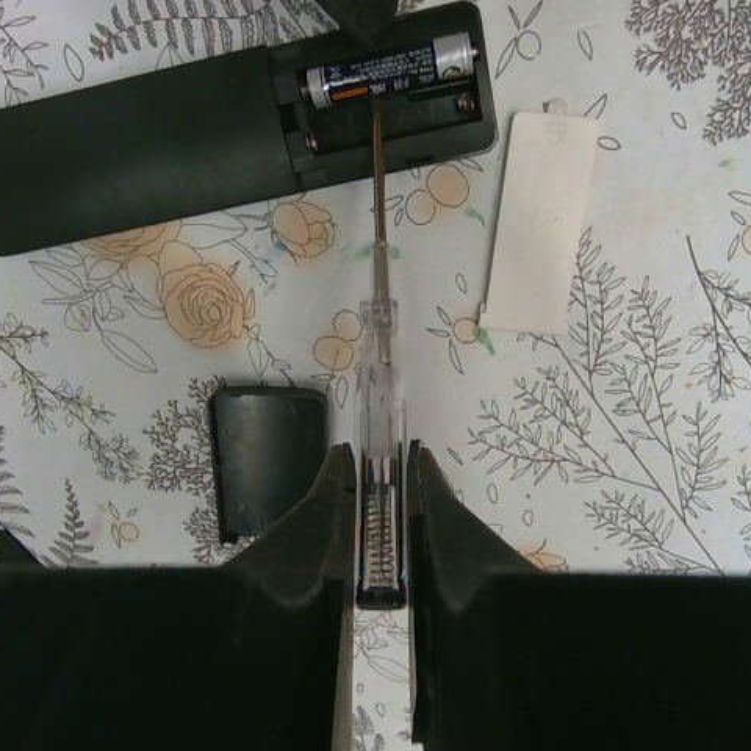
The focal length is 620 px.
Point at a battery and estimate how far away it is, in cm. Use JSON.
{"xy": [440, 61], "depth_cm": 15.4}
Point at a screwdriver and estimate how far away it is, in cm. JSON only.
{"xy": [380, 590], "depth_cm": 11.1}
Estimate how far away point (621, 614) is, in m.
0.033
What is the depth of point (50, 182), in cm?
16.9
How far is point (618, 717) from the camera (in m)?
0.030
